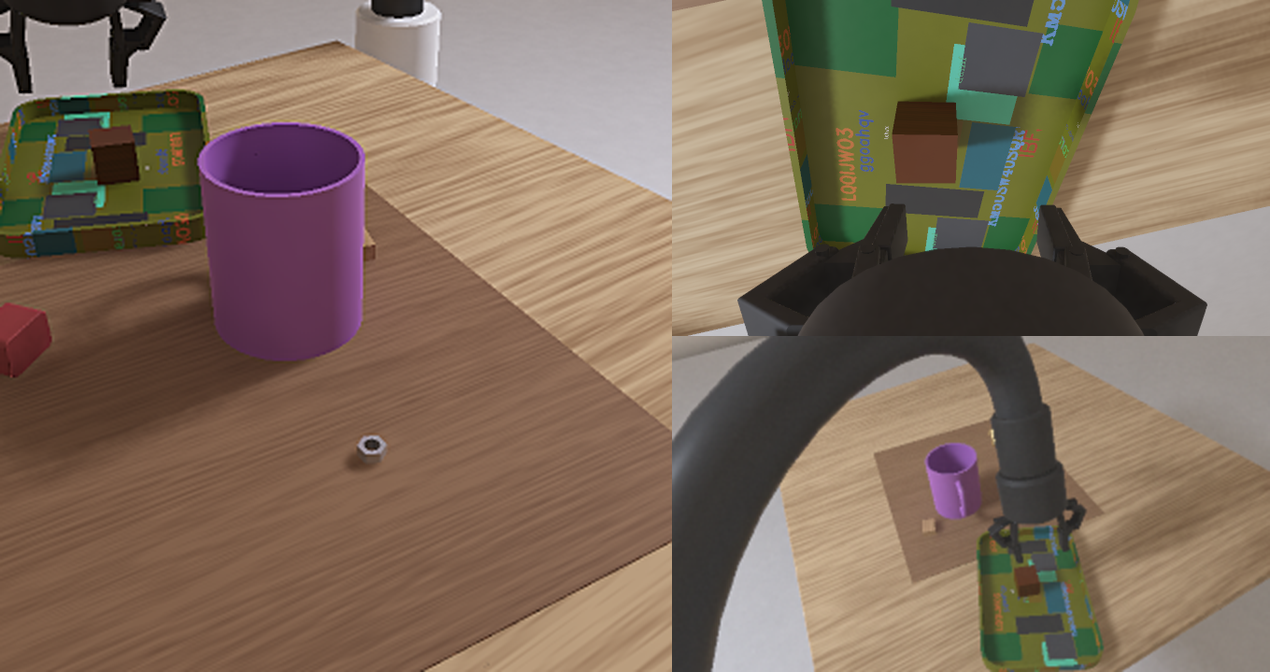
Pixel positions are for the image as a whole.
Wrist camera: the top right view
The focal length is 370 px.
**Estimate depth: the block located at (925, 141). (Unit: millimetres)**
182mm

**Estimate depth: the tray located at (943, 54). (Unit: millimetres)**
186mm

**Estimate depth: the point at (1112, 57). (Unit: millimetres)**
177mm

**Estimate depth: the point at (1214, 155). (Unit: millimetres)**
247mm

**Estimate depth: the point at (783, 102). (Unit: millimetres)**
182mm

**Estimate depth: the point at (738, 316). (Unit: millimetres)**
337mm

